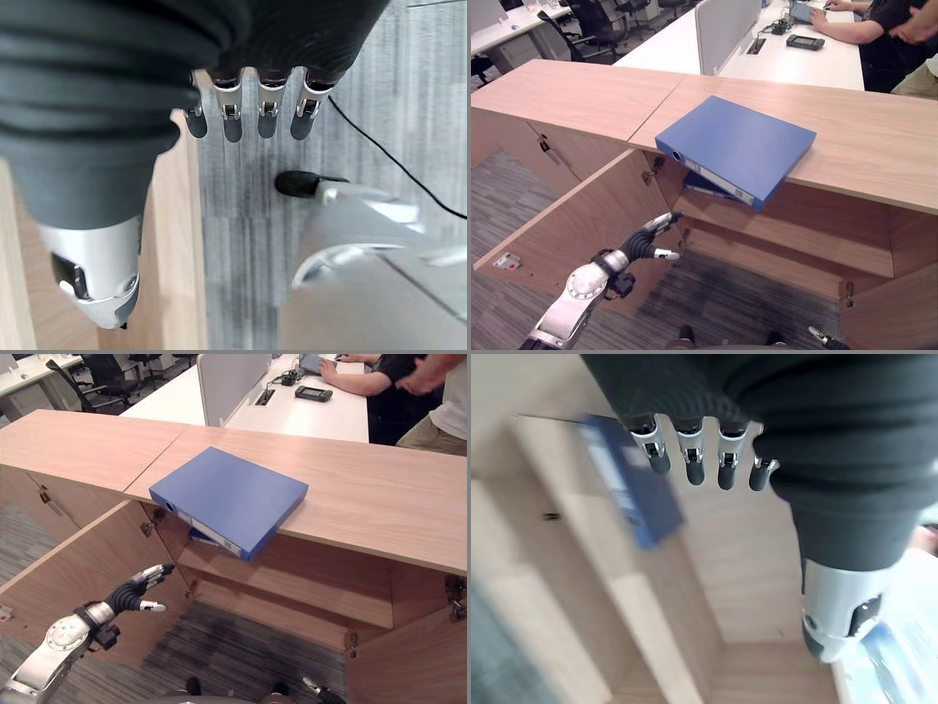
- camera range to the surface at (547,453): 36.9 cm
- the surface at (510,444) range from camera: 41.9 cm
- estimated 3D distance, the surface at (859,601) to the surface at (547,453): 45.7 cm
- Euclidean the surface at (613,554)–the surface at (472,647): 47.7 cm
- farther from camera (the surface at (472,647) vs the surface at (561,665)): The surface at (561,665)
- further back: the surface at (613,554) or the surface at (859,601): The surface at (613,554)
